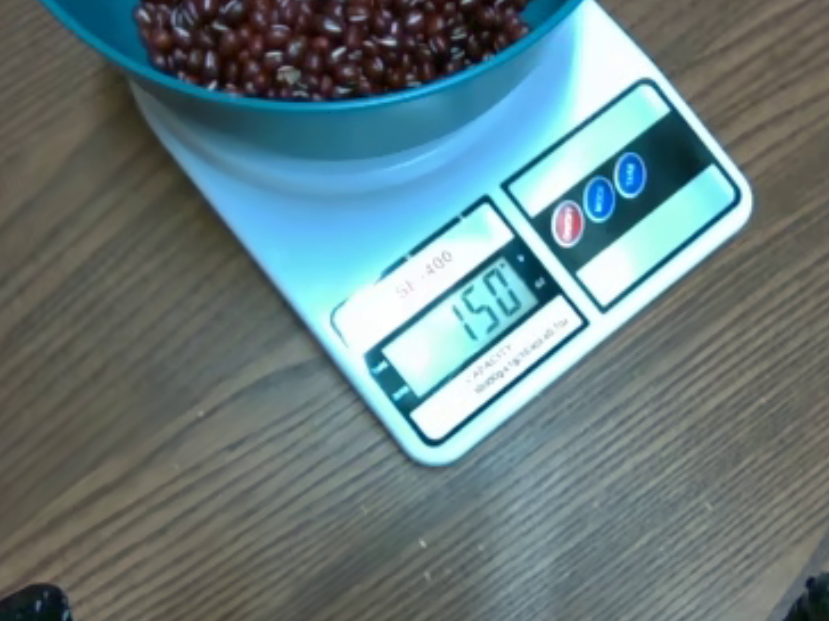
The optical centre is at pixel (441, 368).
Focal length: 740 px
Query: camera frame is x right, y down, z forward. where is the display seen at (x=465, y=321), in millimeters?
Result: (8, -16, 244)
